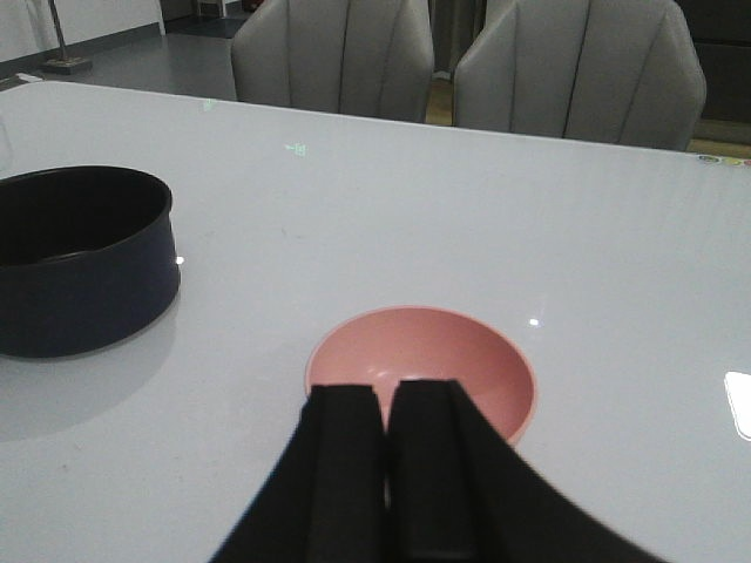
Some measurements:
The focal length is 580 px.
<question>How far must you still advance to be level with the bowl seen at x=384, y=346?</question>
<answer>10 in</answer>
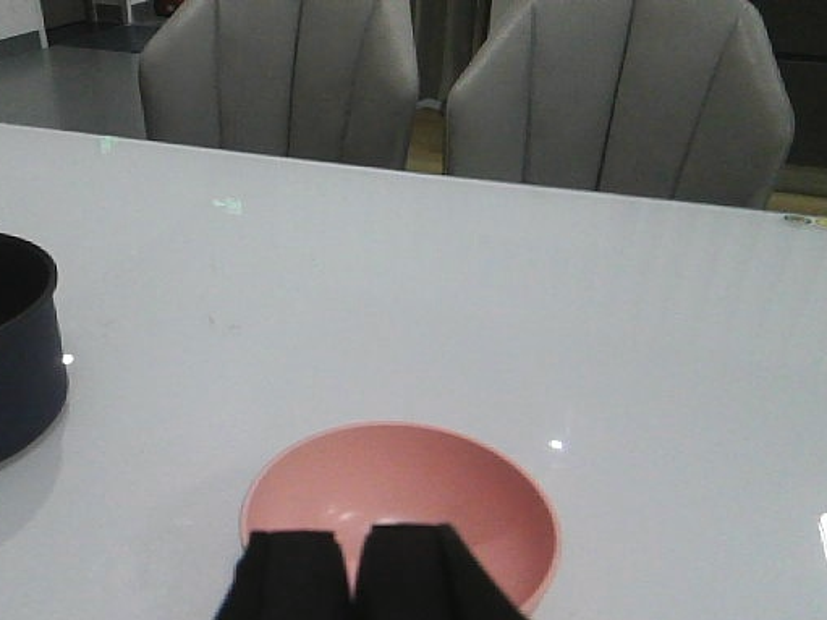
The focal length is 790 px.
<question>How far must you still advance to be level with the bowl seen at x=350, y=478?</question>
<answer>10 in</answer>
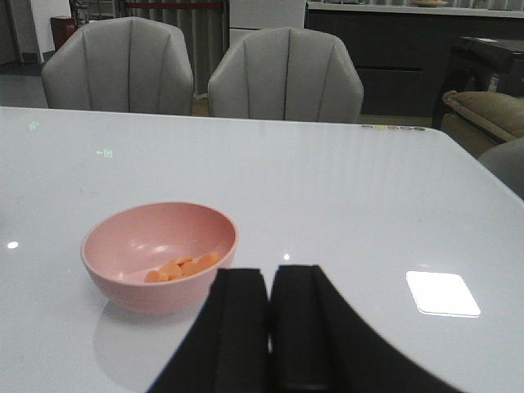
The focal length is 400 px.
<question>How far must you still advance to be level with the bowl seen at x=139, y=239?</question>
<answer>10 in</answer>
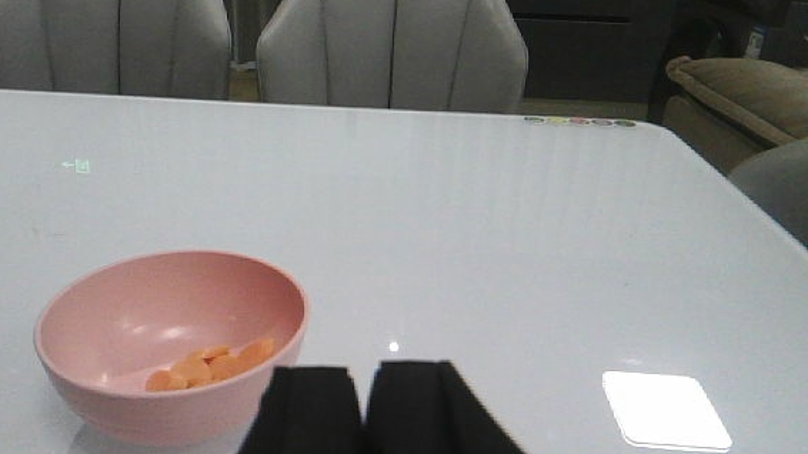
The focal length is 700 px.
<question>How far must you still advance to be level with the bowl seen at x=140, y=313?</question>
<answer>9 in</answer>
